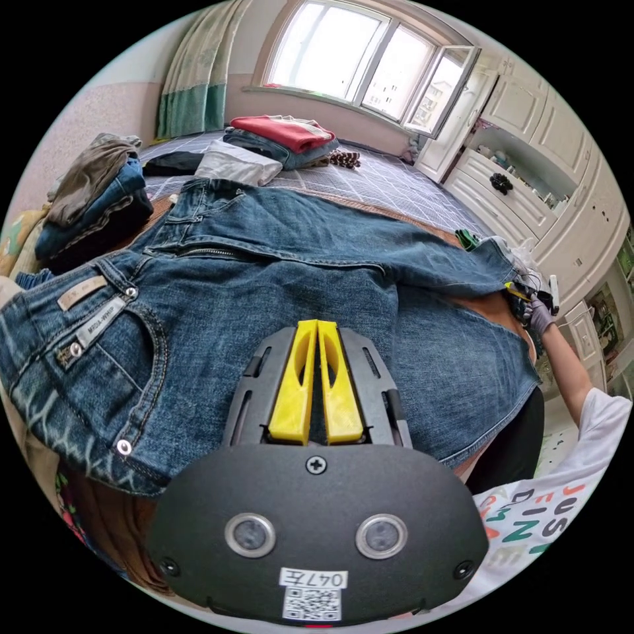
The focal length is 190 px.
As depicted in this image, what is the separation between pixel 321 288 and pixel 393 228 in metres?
0.545

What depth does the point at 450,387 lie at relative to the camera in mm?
355

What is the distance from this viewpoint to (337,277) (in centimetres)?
35.9

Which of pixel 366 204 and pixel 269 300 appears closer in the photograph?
pixel 269 300

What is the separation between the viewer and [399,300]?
1.457 feet

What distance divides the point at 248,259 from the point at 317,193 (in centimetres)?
55.0

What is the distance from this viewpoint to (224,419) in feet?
0.588

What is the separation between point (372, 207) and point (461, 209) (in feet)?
7.447

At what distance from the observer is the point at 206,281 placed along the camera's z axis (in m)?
0.274

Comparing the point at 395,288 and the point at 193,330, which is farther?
the point at 395,288

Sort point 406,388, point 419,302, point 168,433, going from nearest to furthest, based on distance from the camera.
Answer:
1. point 168,433
2. point 406,388
3. point 419,302

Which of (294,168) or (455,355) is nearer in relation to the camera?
(455,355)

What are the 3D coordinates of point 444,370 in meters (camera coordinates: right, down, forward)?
(0.299, 0.114, 0.377)

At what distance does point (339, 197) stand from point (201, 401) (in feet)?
2.837

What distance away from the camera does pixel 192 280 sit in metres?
0.259

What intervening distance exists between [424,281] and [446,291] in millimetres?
143

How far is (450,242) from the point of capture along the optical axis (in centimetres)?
92.4

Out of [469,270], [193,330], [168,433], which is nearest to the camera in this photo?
[168,433]

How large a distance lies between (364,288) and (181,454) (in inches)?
14.75

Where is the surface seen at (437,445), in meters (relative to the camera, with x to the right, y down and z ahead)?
(0.236, 0.245, 0.277)

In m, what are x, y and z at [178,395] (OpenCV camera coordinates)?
(-0.167, 0.087, 0.174)

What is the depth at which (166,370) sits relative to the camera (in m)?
0.189

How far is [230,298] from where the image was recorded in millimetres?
286
